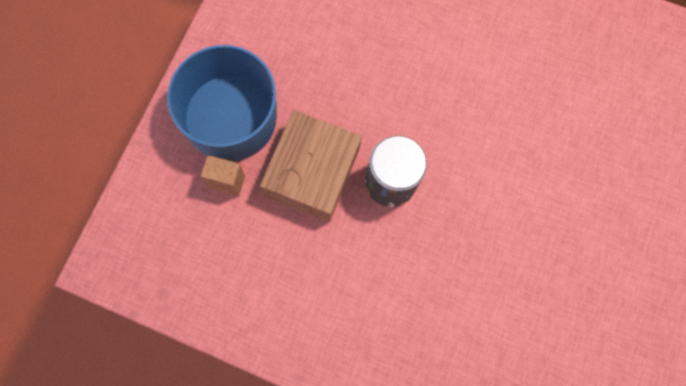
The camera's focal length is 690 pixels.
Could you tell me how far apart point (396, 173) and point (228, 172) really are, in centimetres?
approximately 22.2 centimetres
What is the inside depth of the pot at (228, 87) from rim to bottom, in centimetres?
approximately 8.9 centimetres
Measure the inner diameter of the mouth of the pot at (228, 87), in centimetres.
approximately 13.8 centimetres
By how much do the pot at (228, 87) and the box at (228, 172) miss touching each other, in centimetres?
approximately 0.8 centimetres
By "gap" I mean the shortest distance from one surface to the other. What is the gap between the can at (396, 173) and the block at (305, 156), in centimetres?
approximately 2.2 centimetres
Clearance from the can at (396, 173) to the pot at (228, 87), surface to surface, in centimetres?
approximately 14.3 centimetres
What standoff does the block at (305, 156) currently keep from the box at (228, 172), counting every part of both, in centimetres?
approximately 3.3 centimetres
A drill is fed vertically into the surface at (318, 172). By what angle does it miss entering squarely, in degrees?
approximately 0°
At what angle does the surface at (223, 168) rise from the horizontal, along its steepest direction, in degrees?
approximately 0°
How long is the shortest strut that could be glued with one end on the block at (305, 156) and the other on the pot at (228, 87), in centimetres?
approximately 2.0 centimetres
